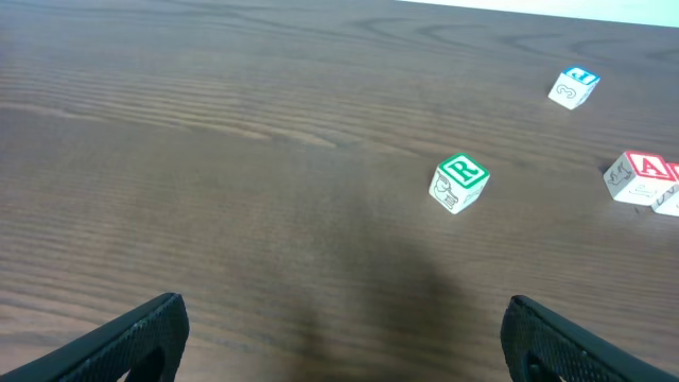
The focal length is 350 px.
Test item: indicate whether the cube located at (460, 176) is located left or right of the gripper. Right.
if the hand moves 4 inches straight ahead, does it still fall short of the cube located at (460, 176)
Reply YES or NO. YES.
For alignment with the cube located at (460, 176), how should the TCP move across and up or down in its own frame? Right by 3.5 inches, down by 1.2 inches.
